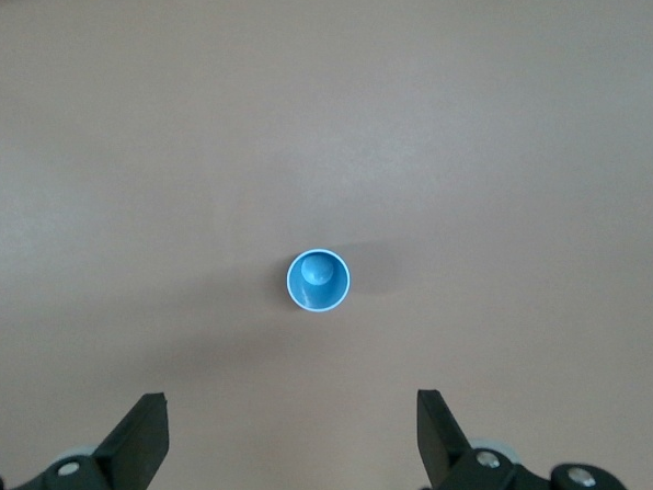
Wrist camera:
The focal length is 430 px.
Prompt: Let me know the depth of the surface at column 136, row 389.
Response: 64.3 centimetres

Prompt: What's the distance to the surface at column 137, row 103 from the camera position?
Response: 59.8 centimetres

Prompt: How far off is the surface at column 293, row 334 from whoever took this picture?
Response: 63.7 centimetres

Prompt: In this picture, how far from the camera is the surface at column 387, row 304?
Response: 63.3 centimetres

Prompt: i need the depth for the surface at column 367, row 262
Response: 62.9 centimetres

